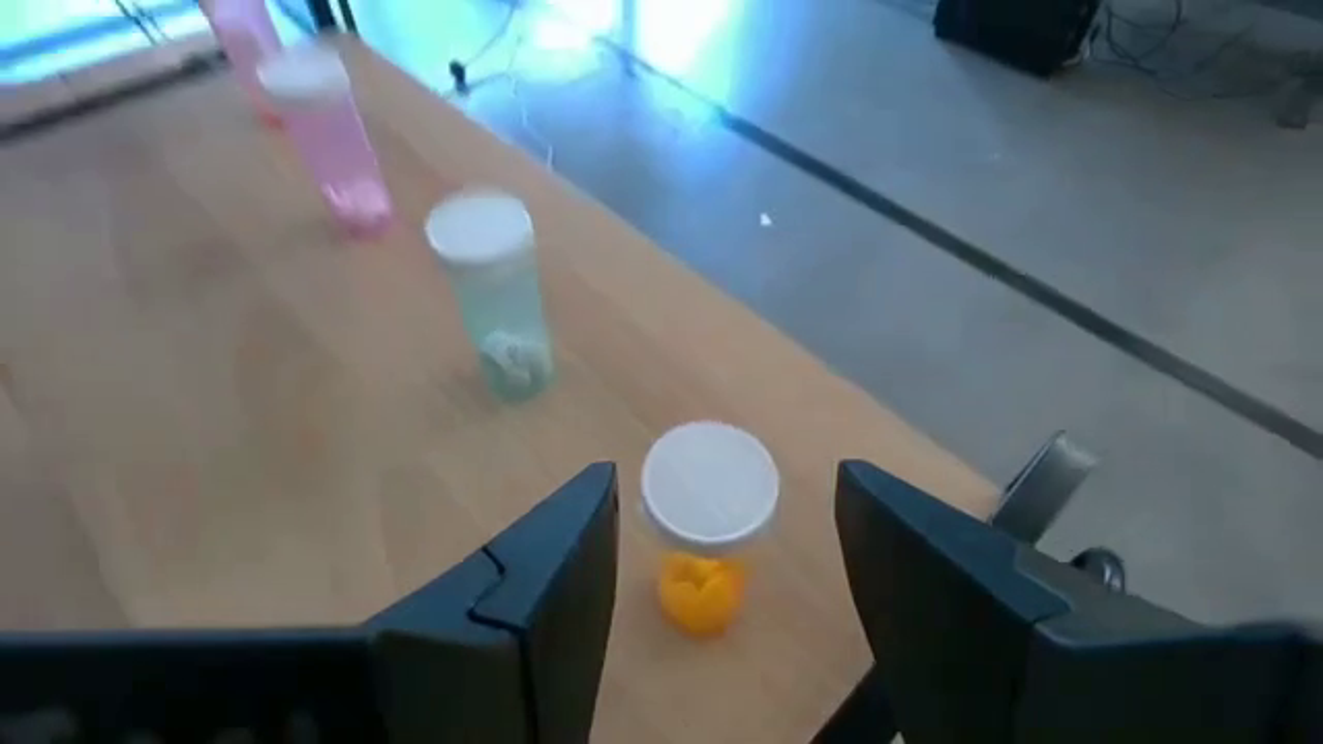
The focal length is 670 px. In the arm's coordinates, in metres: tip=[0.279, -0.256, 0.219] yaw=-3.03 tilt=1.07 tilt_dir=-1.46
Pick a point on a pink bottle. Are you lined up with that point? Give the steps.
Pink bottle: at (304, 75)
Going straight down, the gripper lands at: (716, 652)
Offset right in the picture ≈ -0.131 m
Offset up in the picture ≈ 0.158 m
Picture right, in the arm's axes = (cos(yaw), sin(yaw)) = (cos(-3.03), sin(-3.03)) = (-0.994, -0.111)
Picture up, in the arm's axes = (-sin(yaw), cos(yaw)) = (0.111, -0.994)
Move = offset right × picture right + offset up × picture up = -0.131 × (-0.994, -0.111) + 0.158 × (0.111, -0.994) = (0.148, -0.143) m
New position = tip + move = (0.279, -0.256) + (0.148, -0.143) = (0.427, -0.399) m
Distance to move = √(0.148² + (-0.143)²) = 0.206 m
Lined up (within 0.02 m)? 0.206 ≥ 0.02, so no
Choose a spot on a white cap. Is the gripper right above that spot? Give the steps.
White cap: at (480, 224)
Going straight down, the gripper lands at: (716, 652)
Offset right in the picture ≈ -0.061 m
Offset up in the picture ≈ 0.084 m
Picture right, in the arm's axes = (cos(yaw), sin(yaw)) = (cos(-3.03), sin(-3.03)) = (-0.994, -0.111)
Picture up, in the arm's axes = (-sin(yaw), cos(yaw)) = (0.111, -0.994)
Move = offset right × picture right + offset up × picture up = -0.061 × (-0.994, -0.111) + 0.084 × (0.111, -0.994) = (0.070, -0.077) m
New position = tip + move = (0.279, -0.256) + (0.070, -0.077) = (0.349, -0.333) m
Distance to move = √(0.070² + (-0.077)²) = 0.104 m
Lined up (within 0.02 m)? 0.104 ≥ 0.02, so no
